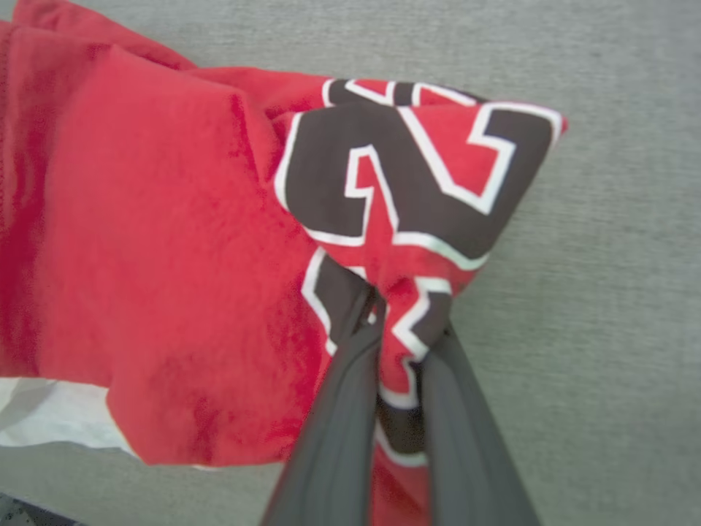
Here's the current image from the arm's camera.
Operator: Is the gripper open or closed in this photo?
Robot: The gripper is mostly closed, with its fingers pinching a fold of fabric.
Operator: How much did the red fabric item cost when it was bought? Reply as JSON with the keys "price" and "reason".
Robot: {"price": null, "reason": "The photo can't show what the item cost."}
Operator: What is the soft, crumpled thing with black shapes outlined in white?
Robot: It is a piece of red fabric, which looks like a garment.
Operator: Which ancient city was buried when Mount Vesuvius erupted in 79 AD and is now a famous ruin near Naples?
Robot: The city was Pompeii.
Operator: Which lies at the greater depth: the spot @ (326, 175) or the spot at (650, 25)? Reply in plain English.
Robot: The farther one is the spot at (650, 25).
Operator: From the camera, how far is the spot at (532, 371), in cm? Round it. Reply in plain English.
Robot: The camera is 12 cm from the spot at (532, 371).
Operator: please estimate depth for the spot at (93, 465)
Report lengths in cm. Round it. Reply in plain English.
Robot: 18 cm or so.
